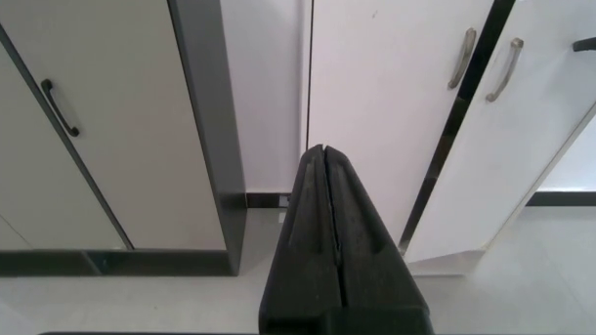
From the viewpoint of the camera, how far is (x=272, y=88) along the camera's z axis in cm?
85.6

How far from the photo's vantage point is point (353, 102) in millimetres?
546

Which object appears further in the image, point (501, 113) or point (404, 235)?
point (404, 235)

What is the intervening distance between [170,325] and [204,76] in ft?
2.255

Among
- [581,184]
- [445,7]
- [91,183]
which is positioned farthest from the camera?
[581,184]

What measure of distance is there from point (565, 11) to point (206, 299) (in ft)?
3.268

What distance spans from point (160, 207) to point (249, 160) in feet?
1.183

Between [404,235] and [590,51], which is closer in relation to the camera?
[590,51]

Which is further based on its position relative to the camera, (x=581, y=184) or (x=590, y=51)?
(x=581, y=184)

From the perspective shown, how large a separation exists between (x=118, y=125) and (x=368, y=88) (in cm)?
43.8

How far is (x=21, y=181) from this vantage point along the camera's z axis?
67.4 cm

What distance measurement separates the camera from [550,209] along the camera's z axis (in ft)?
3.789

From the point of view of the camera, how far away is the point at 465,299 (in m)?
0.940

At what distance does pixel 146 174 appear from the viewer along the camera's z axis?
0.652 m

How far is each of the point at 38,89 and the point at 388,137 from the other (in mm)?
601

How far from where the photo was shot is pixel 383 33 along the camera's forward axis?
467 millimetres

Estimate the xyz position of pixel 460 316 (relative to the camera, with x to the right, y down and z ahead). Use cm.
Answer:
(46.1, 42.5, 90.8)

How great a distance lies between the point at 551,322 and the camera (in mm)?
895

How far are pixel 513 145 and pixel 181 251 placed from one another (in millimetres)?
814

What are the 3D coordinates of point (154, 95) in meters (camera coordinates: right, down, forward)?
(-0.234, -0.118, 0.525)

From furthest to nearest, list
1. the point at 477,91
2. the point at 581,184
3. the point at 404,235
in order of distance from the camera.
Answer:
the point at 581,184, the point at 404,235, the point at 477,91

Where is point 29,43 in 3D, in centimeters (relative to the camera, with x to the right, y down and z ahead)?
(-39.6, -18.3, 47.5)

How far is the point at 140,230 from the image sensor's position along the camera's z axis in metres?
0.788
